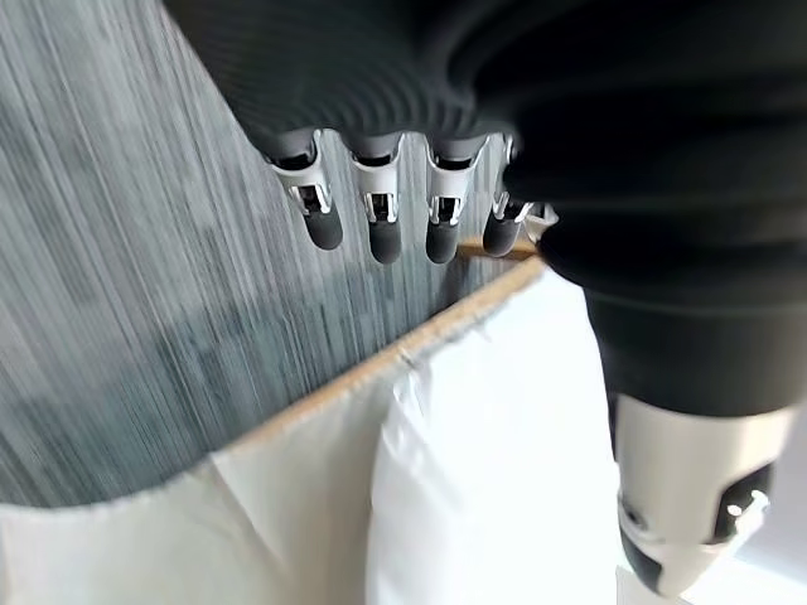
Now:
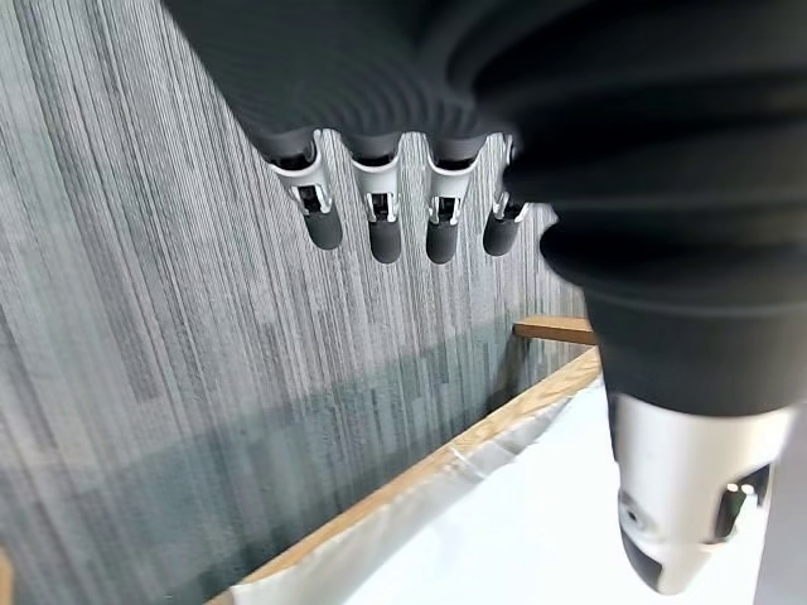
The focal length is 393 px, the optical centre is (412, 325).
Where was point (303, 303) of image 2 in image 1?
[243, 207]
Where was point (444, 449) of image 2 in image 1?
[393, 347]
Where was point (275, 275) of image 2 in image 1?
[211, 175]
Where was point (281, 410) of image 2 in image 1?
[230, 319]
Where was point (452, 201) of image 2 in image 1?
on the gripper
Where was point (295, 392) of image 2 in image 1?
[242, 302]
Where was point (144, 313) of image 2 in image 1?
[71, 211]
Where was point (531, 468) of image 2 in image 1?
[471, 353]
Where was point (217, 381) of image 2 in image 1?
[160, 288]
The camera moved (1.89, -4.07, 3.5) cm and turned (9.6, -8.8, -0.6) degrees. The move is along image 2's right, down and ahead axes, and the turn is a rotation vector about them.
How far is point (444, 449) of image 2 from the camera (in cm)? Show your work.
Match in image 1: (393, 347)
Lens distortion: small
With the camera's turn undone = (393, 347) rotated by (-9.6, 8.8, 0.6) degrees = (453, 415)
Shift in y = 415 - 449 = -34 px
Pixels from centre = 415 - 325 = 90 px
Depth = (focal length · move down - pixels from centre · move ahead) / shift = (393 · (-4.07) - 90 · 3.5) / (-34) = (-1599.51 - 315) / (-34) = -1914.51 / (-34) = 56.3 cm
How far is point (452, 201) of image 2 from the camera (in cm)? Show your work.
Match in image 1: it moves with the camera, so can't triangulate
Depth by eye ≈ 15.6 cm
